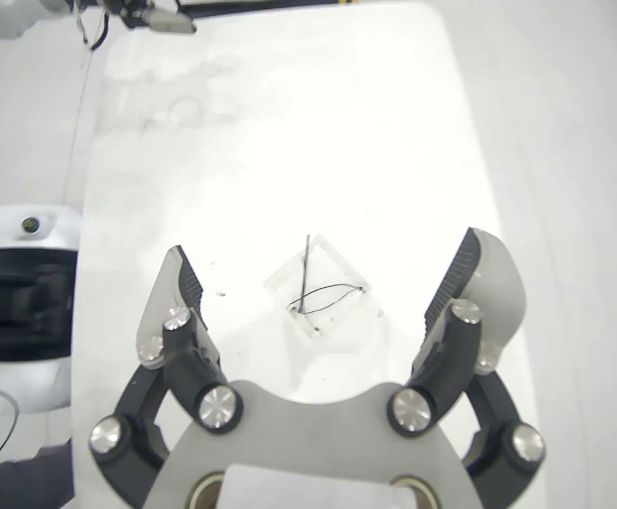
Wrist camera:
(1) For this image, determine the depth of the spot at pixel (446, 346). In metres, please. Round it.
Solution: Roughly 0.07 m
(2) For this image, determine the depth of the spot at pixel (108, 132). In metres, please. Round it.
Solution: Roughly 0.39 m
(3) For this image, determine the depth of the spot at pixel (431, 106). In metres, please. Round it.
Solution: Roughly 0.37 m
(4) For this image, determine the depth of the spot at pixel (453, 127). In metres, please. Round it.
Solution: Roughly 0.36 m
